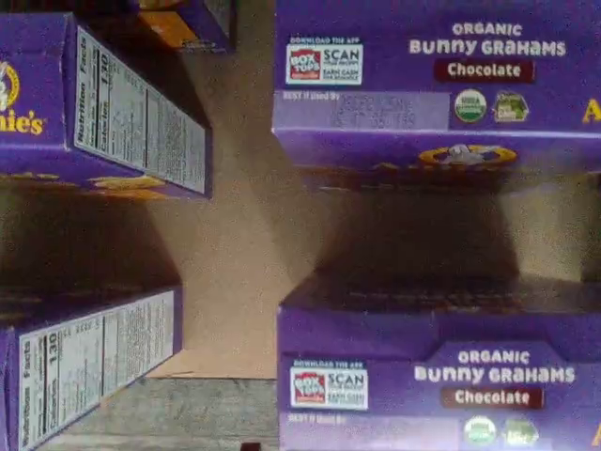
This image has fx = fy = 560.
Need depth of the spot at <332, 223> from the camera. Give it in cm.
I'd say 38.3 cm.

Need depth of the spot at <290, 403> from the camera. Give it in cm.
I'd say 18.2 cm.

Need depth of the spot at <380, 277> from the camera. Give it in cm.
I'd say 35.1 cm.

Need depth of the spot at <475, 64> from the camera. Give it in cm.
I'd say 17.9 cm.

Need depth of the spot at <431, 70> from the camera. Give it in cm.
I'd say 18.0 cm.

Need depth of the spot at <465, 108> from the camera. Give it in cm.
I'd say 17.9 cm.

